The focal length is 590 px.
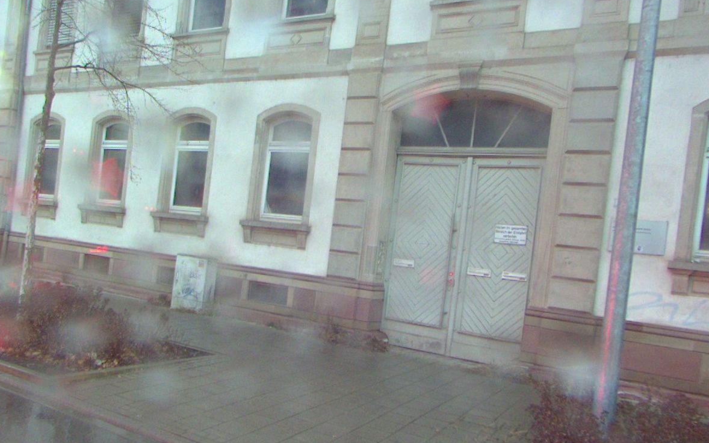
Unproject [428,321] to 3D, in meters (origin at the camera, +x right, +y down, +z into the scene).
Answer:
(1.21, 1.59, 9.86)

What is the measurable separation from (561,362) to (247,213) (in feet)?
19.8

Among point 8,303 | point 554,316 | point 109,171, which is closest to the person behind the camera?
point 8,303

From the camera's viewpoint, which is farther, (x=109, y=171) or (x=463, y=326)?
(x=109, y=171)

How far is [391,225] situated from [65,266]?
8083 millimetres

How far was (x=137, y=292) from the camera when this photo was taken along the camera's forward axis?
1224 centimetres

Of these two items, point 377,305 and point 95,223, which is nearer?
point 377,305

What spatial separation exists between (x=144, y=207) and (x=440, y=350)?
6942 millimetres

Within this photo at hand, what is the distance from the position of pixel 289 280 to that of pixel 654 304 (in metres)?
5.68

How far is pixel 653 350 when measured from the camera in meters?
7.96

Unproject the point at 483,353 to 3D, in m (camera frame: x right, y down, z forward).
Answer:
(2.00, 1.99, 9.36)

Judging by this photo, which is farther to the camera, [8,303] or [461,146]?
[461,146]

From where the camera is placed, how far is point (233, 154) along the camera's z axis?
11511 mm

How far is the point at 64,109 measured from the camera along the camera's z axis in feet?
45.6

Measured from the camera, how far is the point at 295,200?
10.8 meters

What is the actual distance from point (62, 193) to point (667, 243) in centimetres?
1248

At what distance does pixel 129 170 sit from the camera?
1277 centimetres

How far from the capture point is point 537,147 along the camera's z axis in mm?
9363

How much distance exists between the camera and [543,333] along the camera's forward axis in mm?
8518

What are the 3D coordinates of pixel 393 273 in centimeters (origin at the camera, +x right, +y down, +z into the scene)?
(64, 86, 1021)

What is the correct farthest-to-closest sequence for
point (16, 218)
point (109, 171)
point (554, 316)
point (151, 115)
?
point (16, 218)
point (109, 171)
point (151, 115)
point (554, 316)

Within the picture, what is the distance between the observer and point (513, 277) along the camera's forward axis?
9.31 metres

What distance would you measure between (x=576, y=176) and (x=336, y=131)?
4.00 meters
